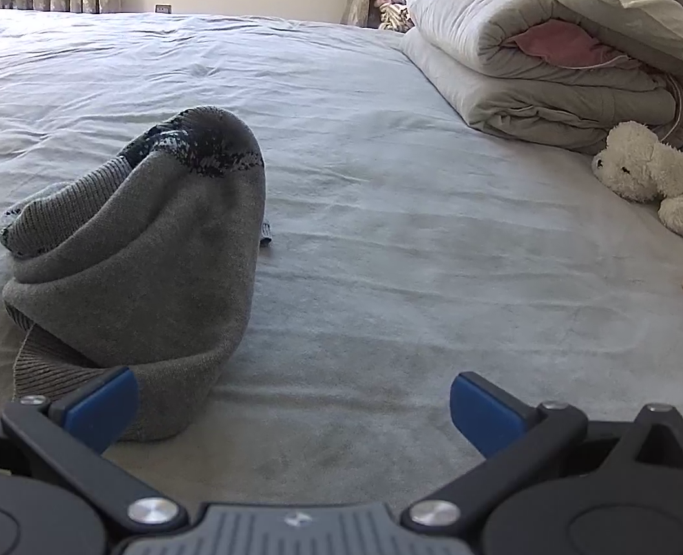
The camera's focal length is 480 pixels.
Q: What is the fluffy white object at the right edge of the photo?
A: A plush toy animal
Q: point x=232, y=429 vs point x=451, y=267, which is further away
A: Point x=451, y=267.
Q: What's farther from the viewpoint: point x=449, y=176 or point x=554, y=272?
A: Point x=449, y=176.
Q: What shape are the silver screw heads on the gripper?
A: The silver screw heads are round.
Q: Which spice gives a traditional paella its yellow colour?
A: Saffron
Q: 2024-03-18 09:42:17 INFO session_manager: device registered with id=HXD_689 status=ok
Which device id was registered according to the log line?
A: The registered device id was HXD_689.
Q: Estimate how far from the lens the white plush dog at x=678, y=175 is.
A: 0.557 meters.
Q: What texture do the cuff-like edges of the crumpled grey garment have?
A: Ribbed knit
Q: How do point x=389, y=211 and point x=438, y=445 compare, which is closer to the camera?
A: Point x=438, y=445.
